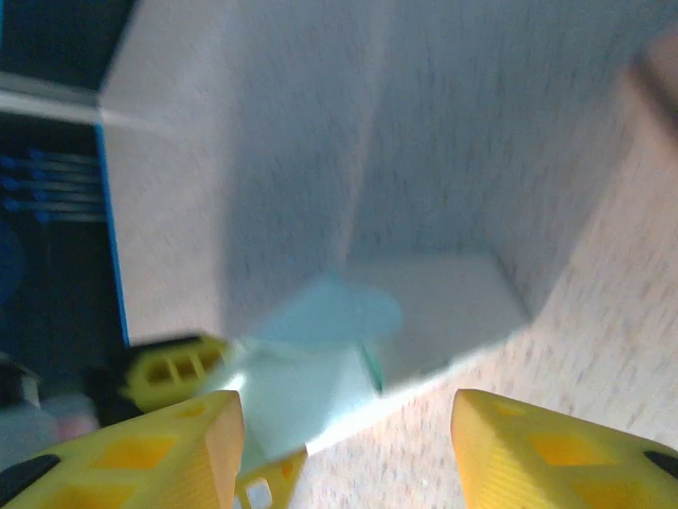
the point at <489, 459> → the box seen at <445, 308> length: 9 centimeters
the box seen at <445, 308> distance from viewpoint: 15 centimeters
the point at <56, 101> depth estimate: 70 centimeters
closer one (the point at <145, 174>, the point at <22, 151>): The point at <145, 174>
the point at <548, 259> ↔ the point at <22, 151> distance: 82 centimeters
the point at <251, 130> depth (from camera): 35 centimeters
